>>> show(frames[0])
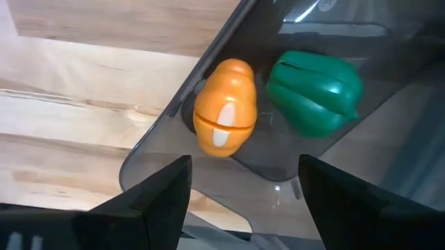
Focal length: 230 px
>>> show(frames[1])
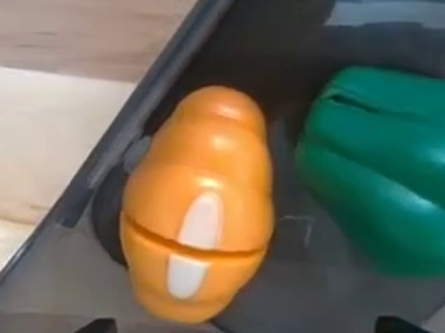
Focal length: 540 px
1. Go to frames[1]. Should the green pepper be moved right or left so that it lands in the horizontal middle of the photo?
left
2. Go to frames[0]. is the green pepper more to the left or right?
right
